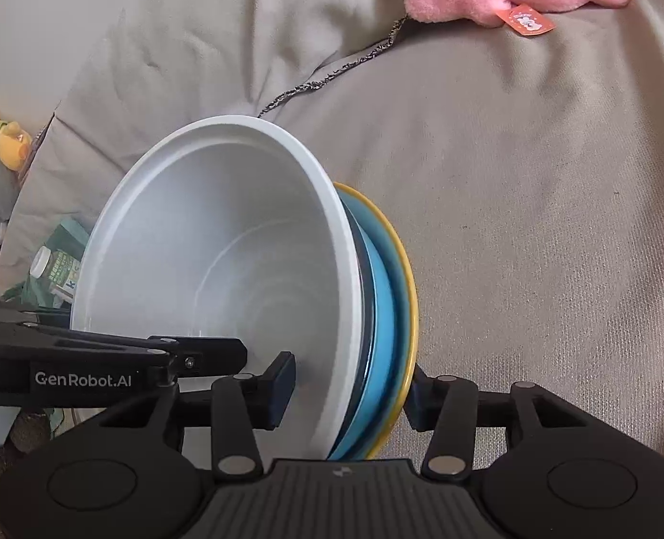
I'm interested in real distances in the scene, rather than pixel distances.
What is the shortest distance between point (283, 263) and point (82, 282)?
9.4cm

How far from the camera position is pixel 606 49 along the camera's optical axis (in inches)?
6.78

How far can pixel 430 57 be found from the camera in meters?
0.29

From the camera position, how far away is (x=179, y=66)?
0.40 meters

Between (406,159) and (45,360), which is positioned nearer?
(45,360)

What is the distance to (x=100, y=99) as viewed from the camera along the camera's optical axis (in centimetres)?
43.5

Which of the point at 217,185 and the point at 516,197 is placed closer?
the point at 217,185

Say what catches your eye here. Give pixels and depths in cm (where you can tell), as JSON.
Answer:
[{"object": "dark plate", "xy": [361, 259]}, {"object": "bottle", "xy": [50, 269], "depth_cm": 48.7}, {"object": "blue plate", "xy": [381, 327]}]

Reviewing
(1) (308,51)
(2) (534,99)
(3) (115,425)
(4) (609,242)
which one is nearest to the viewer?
(3) (115,425)

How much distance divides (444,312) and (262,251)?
98mm

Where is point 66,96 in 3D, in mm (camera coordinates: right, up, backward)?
(-452, 295, -427)

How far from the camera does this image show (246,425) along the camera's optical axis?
0.07 metres

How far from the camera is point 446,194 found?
0.694 ft

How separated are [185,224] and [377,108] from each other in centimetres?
21.5

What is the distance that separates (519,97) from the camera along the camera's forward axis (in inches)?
8.14

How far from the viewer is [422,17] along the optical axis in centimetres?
28.7

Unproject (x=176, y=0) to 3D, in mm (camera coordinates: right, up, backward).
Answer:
(-199, 341, -325)

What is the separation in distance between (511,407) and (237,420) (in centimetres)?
6.5
